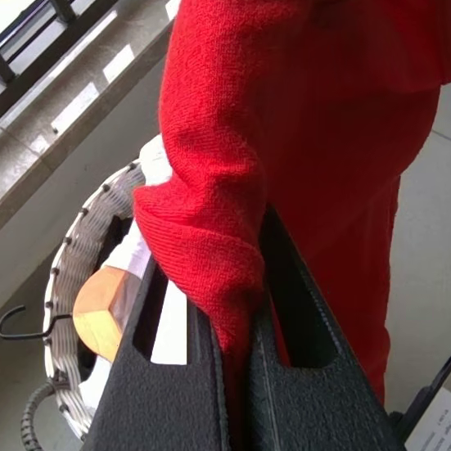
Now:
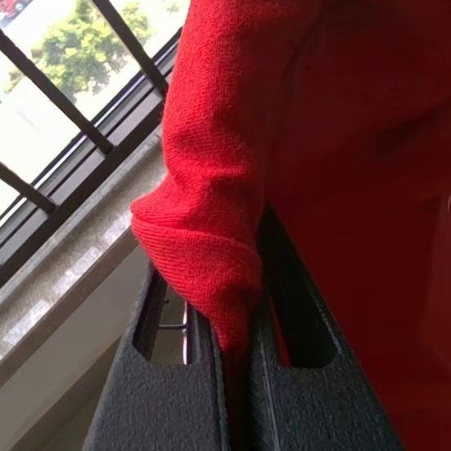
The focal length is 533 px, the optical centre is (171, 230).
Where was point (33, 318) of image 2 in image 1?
out of view
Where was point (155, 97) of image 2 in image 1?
out of view
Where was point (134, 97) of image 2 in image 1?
out of view
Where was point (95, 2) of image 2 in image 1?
out of view
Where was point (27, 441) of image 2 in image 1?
out of view
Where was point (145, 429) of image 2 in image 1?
on the gripper
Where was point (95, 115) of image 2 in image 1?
out of view
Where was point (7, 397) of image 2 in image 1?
out of view
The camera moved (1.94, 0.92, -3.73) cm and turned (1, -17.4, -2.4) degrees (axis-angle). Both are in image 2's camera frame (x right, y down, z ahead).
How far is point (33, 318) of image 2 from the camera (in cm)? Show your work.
Same point in image 1: out of view, so can't triangulate
Depth ≈ 83.0 cm
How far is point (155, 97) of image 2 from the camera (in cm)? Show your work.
Same point in image 1: out of view, so can't triangulate
Depth ≈ 83.1 cm
